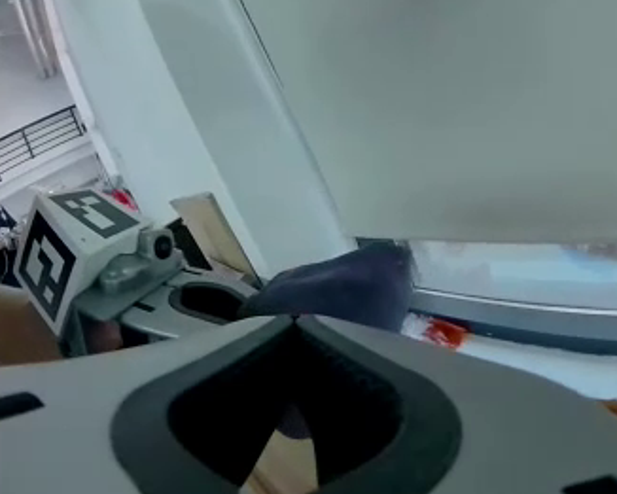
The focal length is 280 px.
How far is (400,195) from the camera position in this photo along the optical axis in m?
0.545

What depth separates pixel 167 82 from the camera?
0.507m

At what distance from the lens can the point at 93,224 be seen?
0.504 feet

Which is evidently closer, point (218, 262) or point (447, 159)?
point (447, 159)

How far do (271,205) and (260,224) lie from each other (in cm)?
5.1

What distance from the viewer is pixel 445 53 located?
322 mm

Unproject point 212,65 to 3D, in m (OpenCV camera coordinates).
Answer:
(-0.213, -0.390, 0.523)

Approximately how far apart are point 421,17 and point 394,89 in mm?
125

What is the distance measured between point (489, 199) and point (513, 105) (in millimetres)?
156

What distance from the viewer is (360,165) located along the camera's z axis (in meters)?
0.573

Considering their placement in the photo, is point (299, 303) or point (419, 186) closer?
point (299, 303)

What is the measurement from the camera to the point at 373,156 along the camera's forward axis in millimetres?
534

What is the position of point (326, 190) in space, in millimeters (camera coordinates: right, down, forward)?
(46, -143, 714)

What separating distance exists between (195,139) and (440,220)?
0.521 m

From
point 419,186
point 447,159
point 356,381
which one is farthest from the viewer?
point 419,186

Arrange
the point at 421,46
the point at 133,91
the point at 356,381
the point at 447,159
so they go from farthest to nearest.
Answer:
the point at 133,91
the point at 447,159
the point at 421,46
the point at 356,381

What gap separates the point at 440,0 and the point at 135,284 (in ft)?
1.535

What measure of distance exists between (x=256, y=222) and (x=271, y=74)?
352 millimetres

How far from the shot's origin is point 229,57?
542 millimetres

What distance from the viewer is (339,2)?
0.371m

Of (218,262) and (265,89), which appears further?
(218,262)

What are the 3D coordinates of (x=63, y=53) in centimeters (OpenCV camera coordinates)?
(-502.3, -359.6, 378.6)

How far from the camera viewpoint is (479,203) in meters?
0.429
